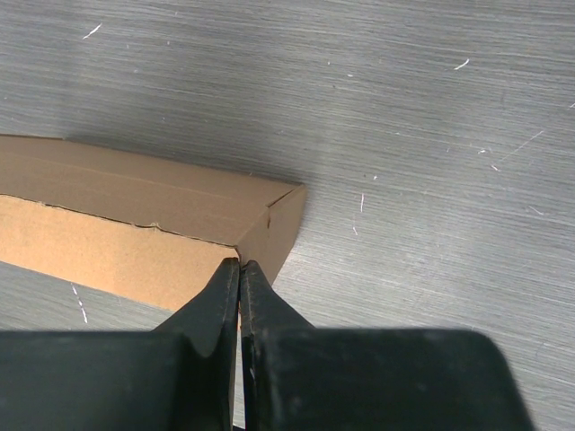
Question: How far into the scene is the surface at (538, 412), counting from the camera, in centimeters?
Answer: 36.7 cm

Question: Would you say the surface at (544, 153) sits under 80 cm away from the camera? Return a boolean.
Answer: true

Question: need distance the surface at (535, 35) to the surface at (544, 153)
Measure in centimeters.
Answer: 9.2 cm

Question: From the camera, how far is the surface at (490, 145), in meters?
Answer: 0.339 m

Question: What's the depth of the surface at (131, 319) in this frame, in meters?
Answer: 0.410 m

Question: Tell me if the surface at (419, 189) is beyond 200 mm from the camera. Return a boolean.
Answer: true

